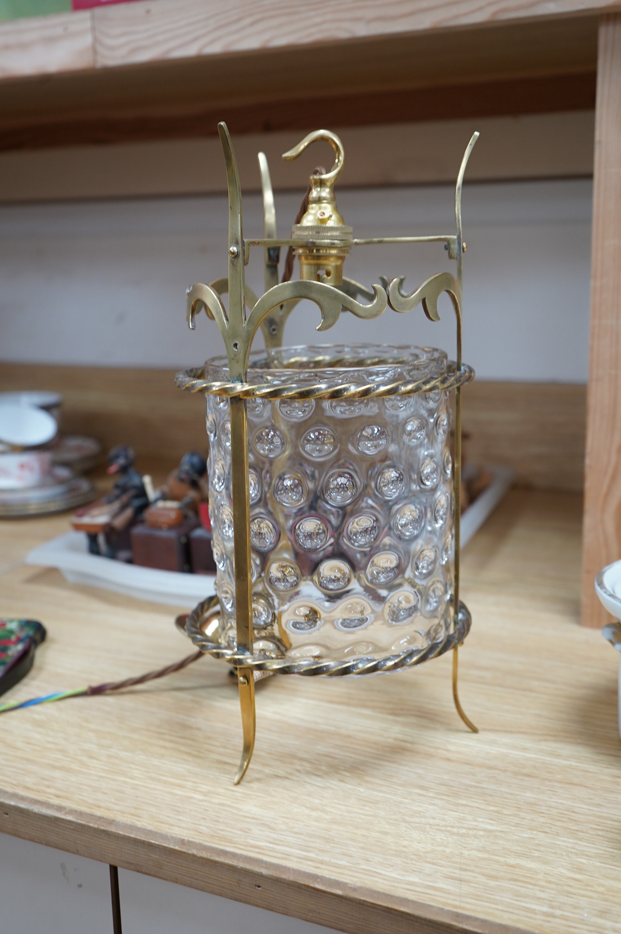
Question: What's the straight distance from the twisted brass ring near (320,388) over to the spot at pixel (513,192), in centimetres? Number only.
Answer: 65.8

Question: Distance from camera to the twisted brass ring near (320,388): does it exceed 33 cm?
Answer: yes

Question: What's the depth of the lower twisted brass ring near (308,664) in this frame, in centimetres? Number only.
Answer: 68.1

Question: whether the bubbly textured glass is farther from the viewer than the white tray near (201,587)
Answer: no

